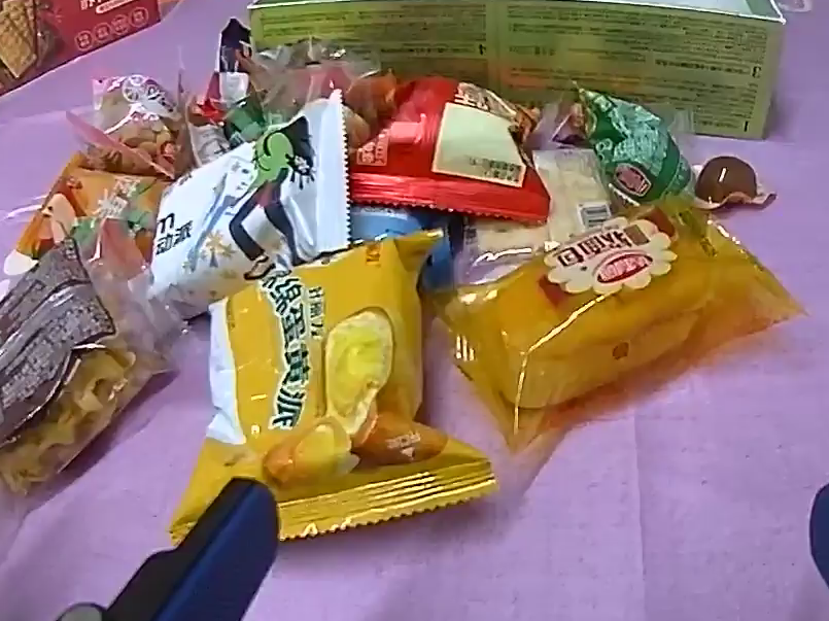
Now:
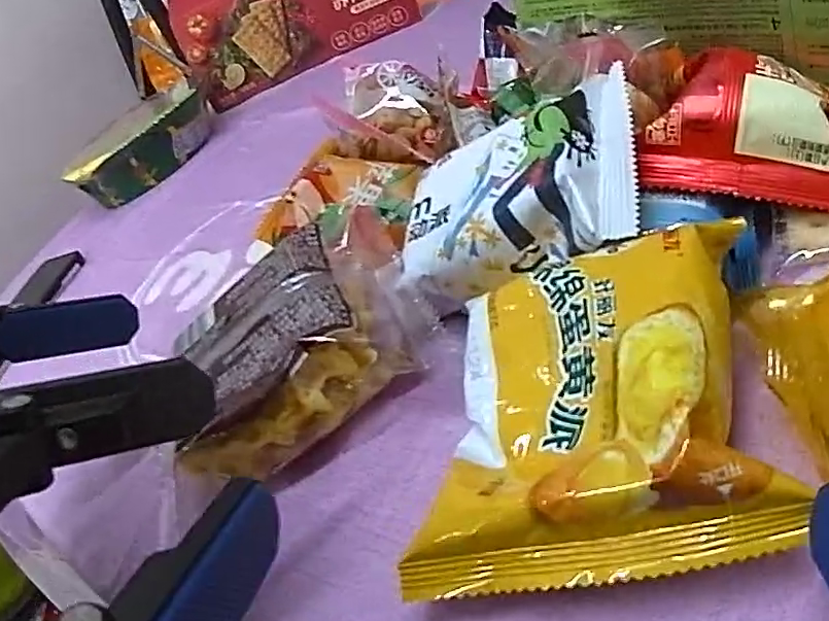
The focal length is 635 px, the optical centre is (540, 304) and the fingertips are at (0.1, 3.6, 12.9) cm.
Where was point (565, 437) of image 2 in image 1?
[289, 416]
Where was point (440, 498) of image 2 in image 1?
[195, 473]
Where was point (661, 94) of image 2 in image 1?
[374, 116]
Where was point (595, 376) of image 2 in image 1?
[309, 367]
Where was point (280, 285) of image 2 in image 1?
[48, 299]
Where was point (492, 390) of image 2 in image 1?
[232, 381]
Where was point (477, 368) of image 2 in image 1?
[219, 362]
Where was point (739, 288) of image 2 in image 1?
[436, 287]
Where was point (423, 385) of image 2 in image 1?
[176, 381]
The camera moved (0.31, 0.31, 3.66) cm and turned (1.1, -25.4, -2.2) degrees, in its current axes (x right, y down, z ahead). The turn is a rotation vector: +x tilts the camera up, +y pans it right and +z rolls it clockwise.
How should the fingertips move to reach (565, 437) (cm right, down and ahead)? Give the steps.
In image 1: (289, 416)
Lens distortion: too large to triangulate
Depth ≈ 12.6 cm
Right of the camera = (x − centre x) × depth ÷ focal length = (565 − 540) × 12.6 ÷ 635 = 0.5 cm
Down from the camera = (y − centre y) × depth ÷ focal length = (437 − 304) × 12.6 ÷ 635 = 2.6 cm
From the fingertips = (right, down, depth) − fingertips = (0.5, 2.6, 12.6) − (0.1, 3.6, 12.9) = (0.4, -1.0, -0.3) cm
Is that point where the fingertips would close? maybe
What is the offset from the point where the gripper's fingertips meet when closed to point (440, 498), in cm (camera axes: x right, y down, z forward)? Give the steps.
In image 1: (195, 473)
Lens distortion: too large to triangulate
Depth ≈ 13.4 cm
Right of the camera ≈ -2.2 cm
Down from the camera ≈ 4.3 cm
From the fingertips = (right, down, depth) − fingertips = (-2.2, 4.3, 13.4) − (0.1, 3.6, 12.9) = (-2.3, 0.7, 0.5) cm
Is that point where the fingertips would close? maybe
